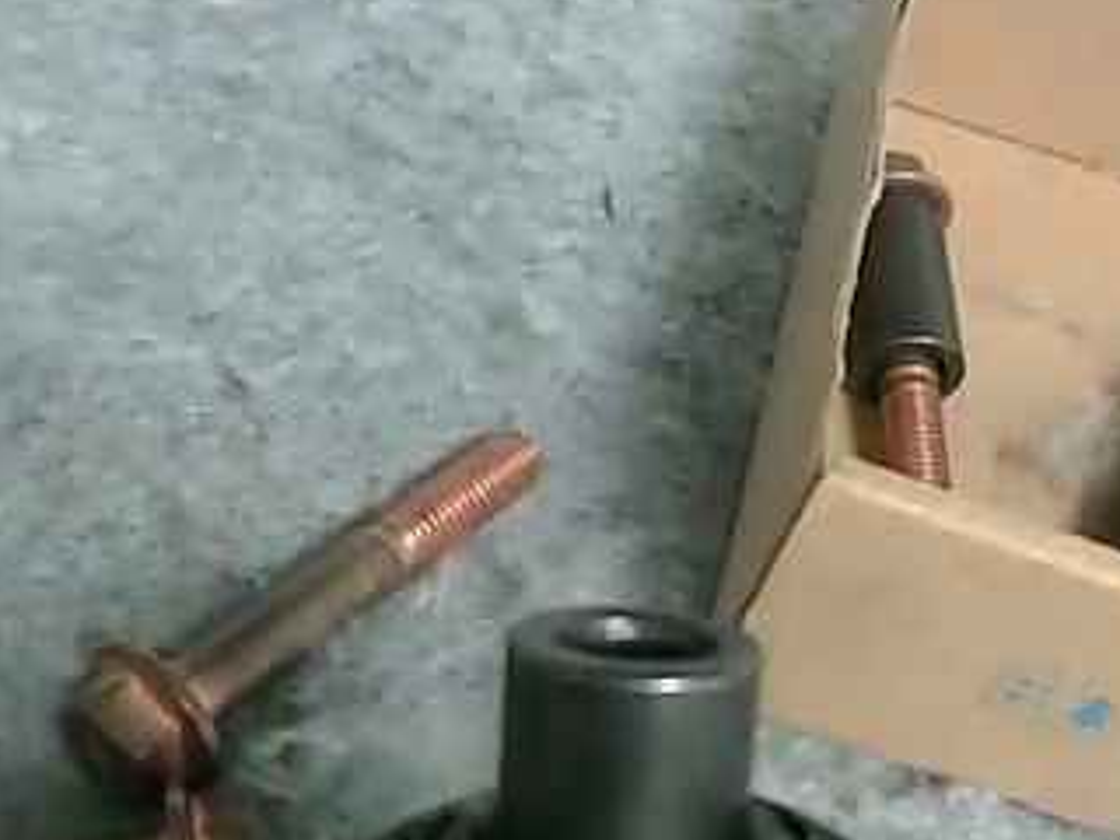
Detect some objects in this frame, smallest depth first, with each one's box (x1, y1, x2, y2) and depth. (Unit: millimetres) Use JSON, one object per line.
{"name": "copper bolt", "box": [60, 430, 542, 802], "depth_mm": 177}
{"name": "copper bolt", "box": [844, 154, 966, 486], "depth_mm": 245}

